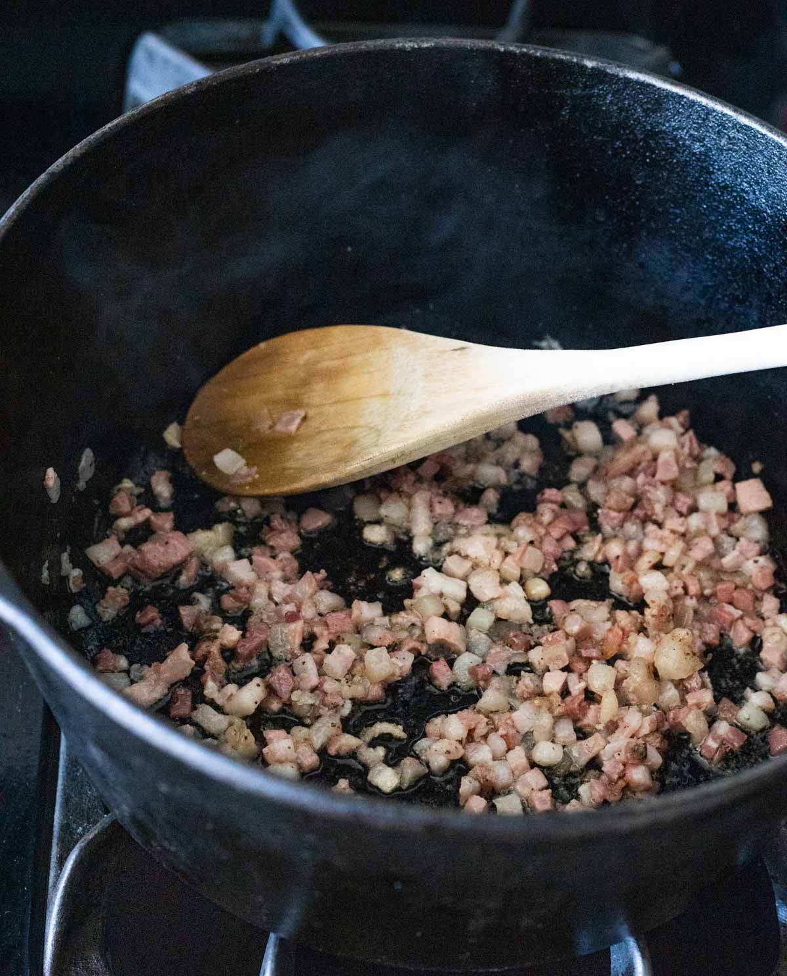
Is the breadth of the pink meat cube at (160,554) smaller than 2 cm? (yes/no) yes
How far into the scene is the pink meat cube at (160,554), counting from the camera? 40.8 cm
